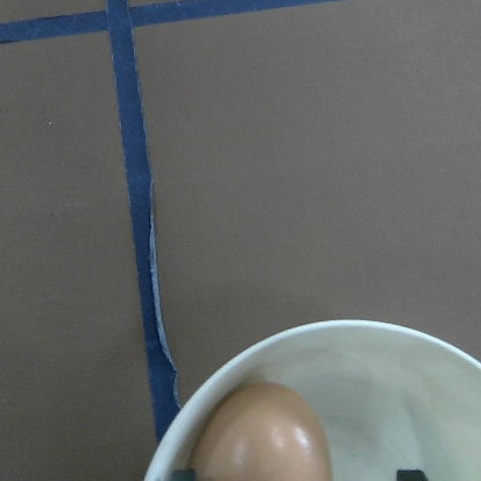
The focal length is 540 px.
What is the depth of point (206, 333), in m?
0.200
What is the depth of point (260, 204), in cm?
21.4
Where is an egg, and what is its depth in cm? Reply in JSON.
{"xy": [262, 434], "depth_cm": 16.0}
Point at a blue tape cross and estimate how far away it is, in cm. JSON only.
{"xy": [163, 375], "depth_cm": 19.6}
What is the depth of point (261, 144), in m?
0.221
